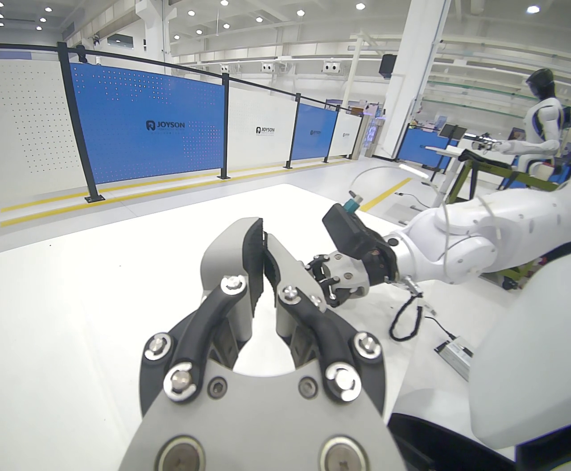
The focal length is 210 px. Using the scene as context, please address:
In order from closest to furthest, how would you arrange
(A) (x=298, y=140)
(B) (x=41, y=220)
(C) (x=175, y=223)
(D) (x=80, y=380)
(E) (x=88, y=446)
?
(E) (x=88, y=446), (D) (x=80, y=380), (C) (x=175, y=223), (B) (x=41, y=220), (A) (x=298, y=140)

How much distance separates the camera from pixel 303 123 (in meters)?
3.658

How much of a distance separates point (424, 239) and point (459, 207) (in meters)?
0.064

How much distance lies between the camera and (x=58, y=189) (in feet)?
5.294

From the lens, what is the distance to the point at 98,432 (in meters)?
0.171

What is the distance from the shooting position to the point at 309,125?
3794 millimetres

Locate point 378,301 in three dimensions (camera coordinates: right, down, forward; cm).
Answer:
(19.0, 11.2, 36.9)

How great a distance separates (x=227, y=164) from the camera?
9.325 ft

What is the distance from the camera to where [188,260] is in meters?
0.400

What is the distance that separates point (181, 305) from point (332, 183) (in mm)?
3329

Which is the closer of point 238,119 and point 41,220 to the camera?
point 41,220

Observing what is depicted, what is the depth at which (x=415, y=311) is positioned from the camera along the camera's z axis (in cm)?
36.2

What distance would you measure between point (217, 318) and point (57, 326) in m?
0.322

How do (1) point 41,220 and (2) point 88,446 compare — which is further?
(1) point 41,220

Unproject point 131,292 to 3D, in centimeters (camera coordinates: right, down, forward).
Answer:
(-20.9, 8.2, 31.7)

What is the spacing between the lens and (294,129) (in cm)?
354.2

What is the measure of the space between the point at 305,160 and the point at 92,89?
367.2 centimetres

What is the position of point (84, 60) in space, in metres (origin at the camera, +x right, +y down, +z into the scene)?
(-1.363, -1.306, 1.405)

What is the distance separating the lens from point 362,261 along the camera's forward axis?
300mm

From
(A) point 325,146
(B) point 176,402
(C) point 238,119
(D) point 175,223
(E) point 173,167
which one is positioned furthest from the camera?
(A) point 325,146

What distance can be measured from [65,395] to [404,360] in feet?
1.299

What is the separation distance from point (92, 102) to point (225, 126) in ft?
4.412

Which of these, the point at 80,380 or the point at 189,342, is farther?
the point at 80,380
